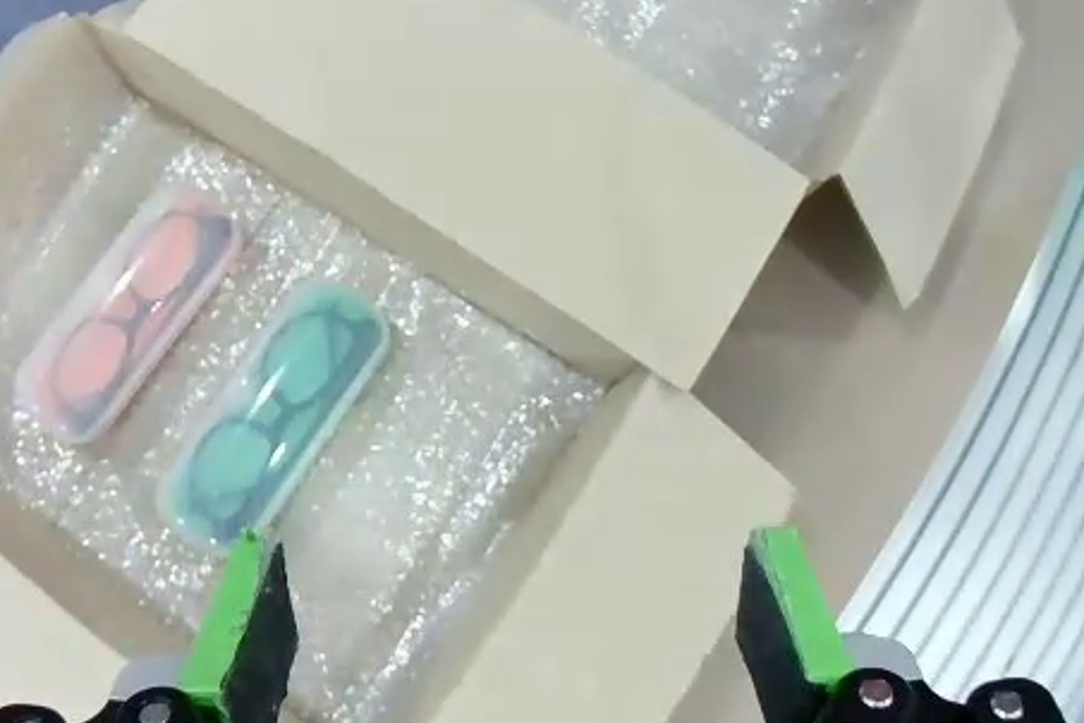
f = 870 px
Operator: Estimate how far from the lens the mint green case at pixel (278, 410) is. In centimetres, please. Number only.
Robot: 47.5
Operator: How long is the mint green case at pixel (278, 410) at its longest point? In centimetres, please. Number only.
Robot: 16.9
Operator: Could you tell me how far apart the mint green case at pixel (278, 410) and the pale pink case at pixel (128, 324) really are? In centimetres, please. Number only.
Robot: 10.8
